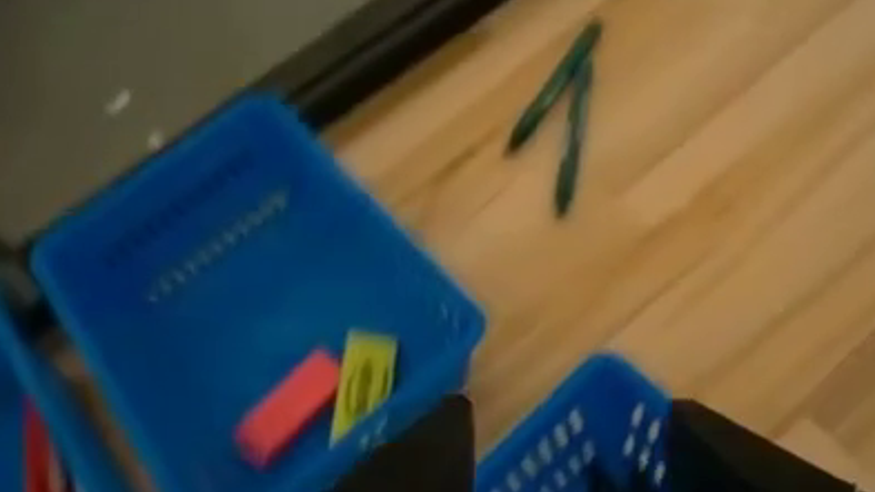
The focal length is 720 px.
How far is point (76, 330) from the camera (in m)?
0.254
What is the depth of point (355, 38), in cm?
36.2
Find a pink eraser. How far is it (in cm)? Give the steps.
Pixel: (306, 388)
Edge pixels: (242, 454), (335, 361)
Span in pixels = sqrt((335 - 242)^2 + (454 - 361)^2) = 132 px
True span ≈ 5.0 cm
Distance = focal length * true span / span in pixels = 720 * 5.0 / 132 = 27.3 cm
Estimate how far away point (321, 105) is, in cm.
35.1
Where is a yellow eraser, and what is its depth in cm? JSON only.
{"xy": [370, 350], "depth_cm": 28.6}
